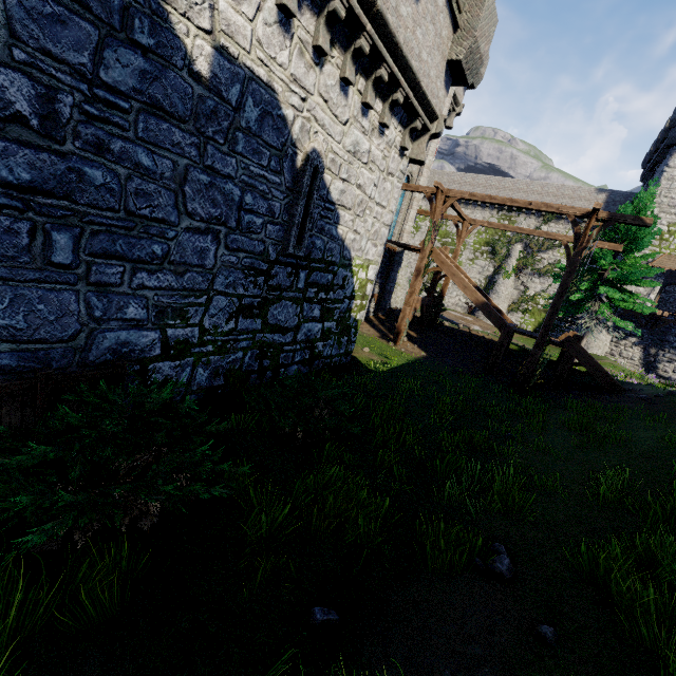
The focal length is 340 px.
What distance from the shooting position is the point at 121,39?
4105mm

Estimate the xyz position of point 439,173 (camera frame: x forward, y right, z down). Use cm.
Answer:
(4253, 1283, -2067)

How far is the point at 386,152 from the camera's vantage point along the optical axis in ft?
31.9

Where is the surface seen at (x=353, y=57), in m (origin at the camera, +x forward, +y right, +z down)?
(7.16, 0.32, -5.94)

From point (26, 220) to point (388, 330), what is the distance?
17.5 m

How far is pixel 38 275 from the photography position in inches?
167

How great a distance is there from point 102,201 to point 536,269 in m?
42.2

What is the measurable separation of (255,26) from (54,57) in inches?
122

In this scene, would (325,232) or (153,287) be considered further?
(325,232)

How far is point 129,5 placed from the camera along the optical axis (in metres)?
4.05

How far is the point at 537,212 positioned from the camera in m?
37.8

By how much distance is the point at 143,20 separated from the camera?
13.8 feet

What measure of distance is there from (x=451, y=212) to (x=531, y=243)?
10174 mm

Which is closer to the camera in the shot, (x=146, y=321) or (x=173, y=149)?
(x=173, y=149)

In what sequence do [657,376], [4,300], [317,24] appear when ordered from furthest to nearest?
[657,376]
[317,24]
[4,300]

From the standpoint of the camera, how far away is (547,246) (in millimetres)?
37125

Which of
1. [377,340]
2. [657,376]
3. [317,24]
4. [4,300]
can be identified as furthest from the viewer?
[657,376]

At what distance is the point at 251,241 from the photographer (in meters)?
6.83

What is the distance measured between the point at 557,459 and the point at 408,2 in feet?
35.6

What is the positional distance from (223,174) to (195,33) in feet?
5.96

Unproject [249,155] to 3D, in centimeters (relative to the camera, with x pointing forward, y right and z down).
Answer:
(611, -159, -329)

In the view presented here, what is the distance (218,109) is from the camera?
535 cm

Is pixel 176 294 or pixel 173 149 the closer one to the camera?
pixel 173 149
